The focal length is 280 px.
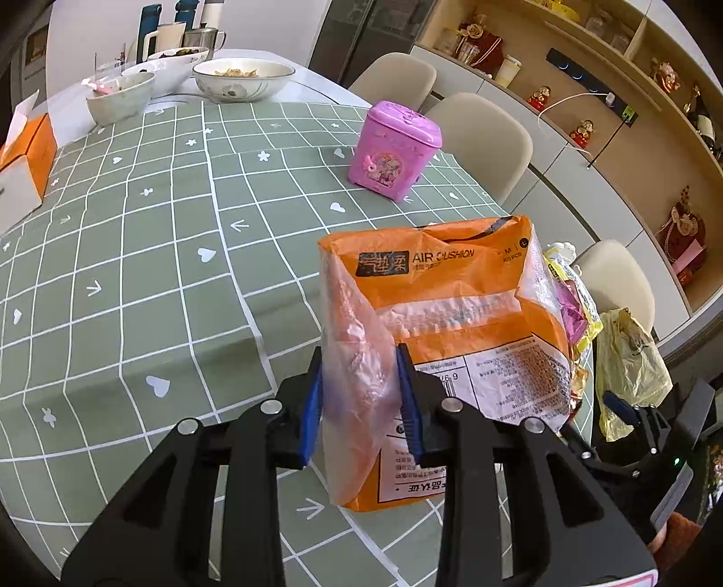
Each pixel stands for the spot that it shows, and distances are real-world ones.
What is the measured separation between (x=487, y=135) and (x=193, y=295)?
3.110 feet

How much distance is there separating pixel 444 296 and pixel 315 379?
0.08 m

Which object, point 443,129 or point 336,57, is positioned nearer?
point 443,129

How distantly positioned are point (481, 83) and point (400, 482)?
49.13 inches

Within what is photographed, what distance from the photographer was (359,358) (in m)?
0.10

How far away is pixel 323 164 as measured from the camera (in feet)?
1.00

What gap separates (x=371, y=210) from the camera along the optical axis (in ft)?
0.93

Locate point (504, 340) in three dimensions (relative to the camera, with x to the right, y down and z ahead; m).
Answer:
(0.074, 0.027, 0.127)

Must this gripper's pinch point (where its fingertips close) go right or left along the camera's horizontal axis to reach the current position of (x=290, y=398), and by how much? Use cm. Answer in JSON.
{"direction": "left", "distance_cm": 2.2}

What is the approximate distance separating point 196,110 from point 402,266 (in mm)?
388

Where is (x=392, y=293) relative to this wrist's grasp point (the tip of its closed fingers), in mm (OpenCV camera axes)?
(17, -32, 3)

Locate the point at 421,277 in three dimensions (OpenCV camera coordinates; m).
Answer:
(0.031, -0.005, 0.136)

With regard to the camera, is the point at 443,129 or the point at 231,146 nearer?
the point at 231,146

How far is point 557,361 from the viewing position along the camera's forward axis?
0.11 metres

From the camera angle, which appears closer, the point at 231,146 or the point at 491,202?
the point at 231,146

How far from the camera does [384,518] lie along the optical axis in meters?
0.13

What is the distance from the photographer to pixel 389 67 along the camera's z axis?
3.130 feet

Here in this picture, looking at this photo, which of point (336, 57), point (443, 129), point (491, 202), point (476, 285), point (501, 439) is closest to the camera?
point (501, 439)

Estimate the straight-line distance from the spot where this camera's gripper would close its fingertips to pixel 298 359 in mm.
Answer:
57

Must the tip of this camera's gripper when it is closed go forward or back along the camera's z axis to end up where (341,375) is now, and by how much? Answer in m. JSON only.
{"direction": "back", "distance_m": 0.033}

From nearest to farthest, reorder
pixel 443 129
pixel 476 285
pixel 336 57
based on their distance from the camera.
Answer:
1. pixel 476 285
2. pixel 443 129
3. pixel 336 57

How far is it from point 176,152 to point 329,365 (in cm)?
29.9

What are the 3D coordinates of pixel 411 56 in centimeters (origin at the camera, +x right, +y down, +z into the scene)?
(23.6, -103.9, 90.5)

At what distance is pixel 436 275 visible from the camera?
0.449ft

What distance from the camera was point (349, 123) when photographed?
404mm

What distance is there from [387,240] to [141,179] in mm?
259

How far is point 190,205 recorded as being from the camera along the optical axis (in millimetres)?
206
